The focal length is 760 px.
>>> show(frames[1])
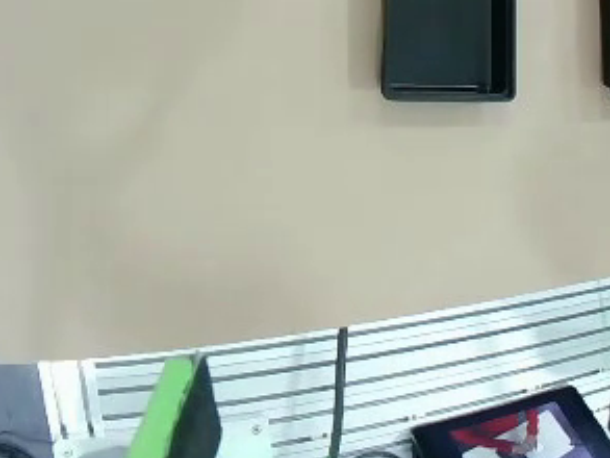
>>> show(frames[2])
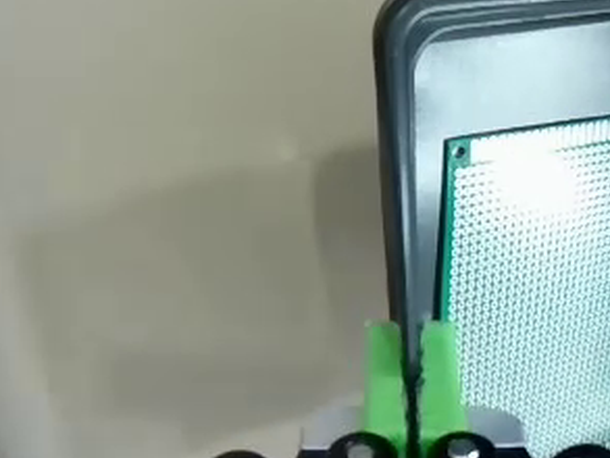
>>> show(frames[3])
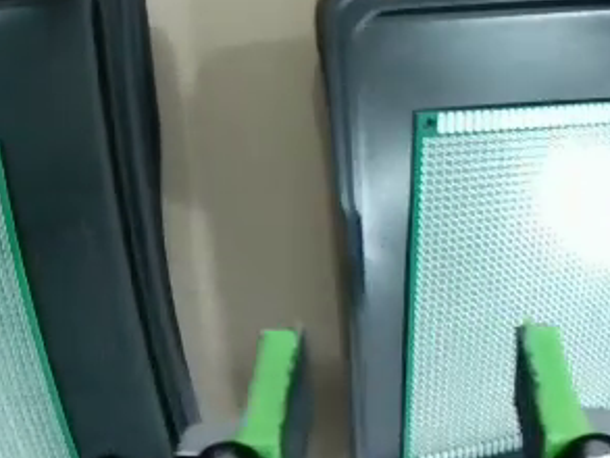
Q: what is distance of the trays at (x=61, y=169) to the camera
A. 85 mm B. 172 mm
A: B
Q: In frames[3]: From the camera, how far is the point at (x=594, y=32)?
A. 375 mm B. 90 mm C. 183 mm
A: C
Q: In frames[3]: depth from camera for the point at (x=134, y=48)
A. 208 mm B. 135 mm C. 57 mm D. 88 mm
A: B
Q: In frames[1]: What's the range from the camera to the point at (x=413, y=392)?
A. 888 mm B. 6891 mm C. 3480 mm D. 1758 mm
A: A
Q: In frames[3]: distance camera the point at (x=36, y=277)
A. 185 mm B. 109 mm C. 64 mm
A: A
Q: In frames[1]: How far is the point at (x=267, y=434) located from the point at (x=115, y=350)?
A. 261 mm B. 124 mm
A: A
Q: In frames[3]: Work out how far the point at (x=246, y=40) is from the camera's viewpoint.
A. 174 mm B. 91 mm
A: A
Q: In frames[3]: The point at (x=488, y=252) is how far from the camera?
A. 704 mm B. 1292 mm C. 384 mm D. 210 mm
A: D
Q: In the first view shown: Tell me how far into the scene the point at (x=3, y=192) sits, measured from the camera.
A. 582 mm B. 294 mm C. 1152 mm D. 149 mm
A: A
